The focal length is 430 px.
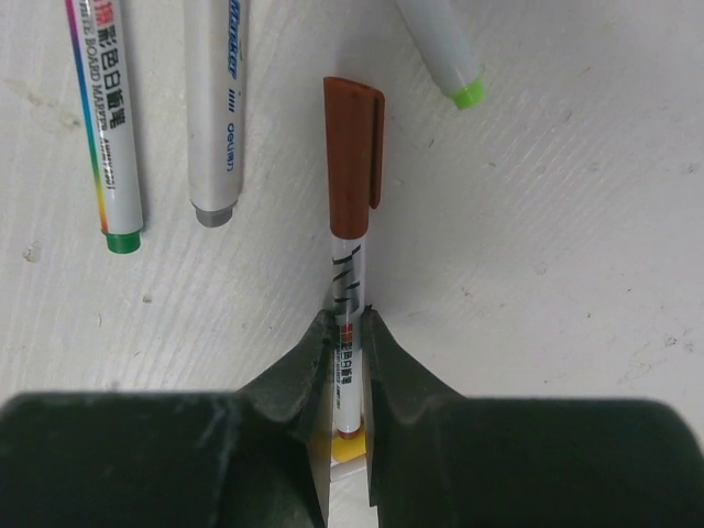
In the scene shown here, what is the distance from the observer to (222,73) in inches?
3.77

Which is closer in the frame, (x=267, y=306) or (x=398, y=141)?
(x=398, y=141)

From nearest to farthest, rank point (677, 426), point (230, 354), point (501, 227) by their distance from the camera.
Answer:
point (677, 426), point (501, 227), point (230, 354)

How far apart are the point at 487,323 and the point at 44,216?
146mm

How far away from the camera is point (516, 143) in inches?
4.53

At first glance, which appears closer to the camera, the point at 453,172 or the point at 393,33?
the point at 393,33

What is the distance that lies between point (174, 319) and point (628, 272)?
0.510 ft

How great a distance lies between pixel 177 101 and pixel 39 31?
0.104ft

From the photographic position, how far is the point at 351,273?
0.422ft

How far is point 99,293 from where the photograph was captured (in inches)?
5.53

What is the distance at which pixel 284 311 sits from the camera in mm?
148

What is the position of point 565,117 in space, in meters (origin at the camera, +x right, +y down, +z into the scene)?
(0.056, -0.039, 0.111)

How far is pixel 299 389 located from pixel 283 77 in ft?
0.24

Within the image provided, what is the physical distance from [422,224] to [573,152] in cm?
4.6

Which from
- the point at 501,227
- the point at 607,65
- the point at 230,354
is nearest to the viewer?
the point at 607,65

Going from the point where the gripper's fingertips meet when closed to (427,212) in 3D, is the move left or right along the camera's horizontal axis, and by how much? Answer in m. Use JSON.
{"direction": "right", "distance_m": 0.023}

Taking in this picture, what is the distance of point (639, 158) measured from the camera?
119 millimetres

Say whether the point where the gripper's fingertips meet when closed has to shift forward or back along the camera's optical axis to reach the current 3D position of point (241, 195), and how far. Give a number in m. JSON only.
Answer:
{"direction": "back", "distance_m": 0.029}

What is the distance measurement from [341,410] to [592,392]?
0.11m

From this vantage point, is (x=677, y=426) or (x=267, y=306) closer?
(x=677, y=426)

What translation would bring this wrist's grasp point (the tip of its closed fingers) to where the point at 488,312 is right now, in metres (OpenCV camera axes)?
(0.049, -0.001, 0.002)

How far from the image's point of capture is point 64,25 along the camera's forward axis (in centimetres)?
9.6

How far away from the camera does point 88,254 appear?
0.13 meters

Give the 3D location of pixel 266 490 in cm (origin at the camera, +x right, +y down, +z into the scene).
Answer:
(-0.9, 2.3, 4.3)

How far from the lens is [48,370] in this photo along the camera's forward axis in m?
0.16

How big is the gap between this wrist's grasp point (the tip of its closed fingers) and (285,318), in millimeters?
22

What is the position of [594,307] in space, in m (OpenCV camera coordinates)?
(0.085, 0.014, 0.151)
